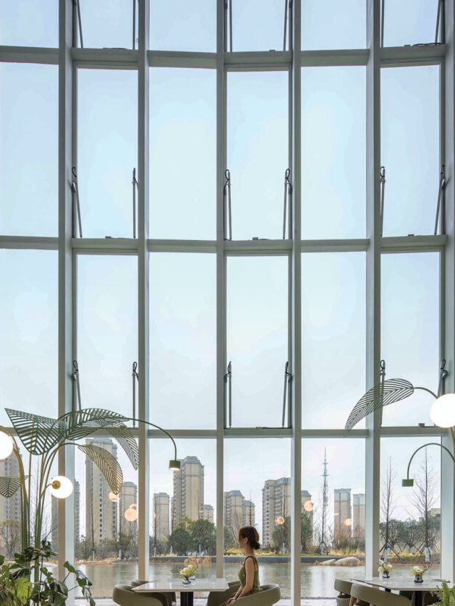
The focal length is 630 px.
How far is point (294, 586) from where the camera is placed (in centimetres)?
793

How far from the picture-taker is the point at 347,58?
8.63 m

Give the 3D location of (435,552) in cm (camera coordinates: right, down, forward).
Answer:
(272, 326, 811)

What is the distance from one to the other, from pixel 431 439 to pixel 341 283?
239cm

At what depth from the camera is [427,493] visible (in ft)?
26.8

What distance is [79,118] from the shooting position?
871cm

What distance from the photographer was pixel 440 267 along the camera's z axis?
333 inches

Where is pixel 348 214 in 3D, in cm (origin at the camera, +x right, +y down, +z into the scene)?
(166, -122, 865)

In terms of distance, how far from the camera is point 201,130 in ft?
28.8

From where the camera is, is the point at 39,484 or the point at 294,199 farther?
the point at 294,199

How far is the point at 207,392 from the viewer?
8.37 meters

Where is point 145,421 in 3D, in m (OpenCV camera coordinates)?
(-1.02, 1.47, 7.79)

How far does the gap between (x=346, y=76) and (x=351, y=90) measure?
0.21 metres

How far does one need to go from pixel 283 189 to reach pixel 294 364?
8.02 feet

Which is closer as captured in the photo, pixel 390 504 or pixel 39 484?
pixel 39 484

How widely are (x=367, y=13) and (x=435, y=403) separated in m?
5.84

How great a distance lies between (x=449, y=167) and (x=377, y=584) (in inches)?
207

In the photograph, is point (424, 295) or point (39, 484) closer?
point (39, 484)

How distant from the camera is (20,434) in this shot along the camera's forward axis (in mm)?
6385

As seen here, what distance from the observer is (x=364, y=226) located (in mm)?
8619

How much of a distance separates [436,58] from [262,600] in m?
7.19
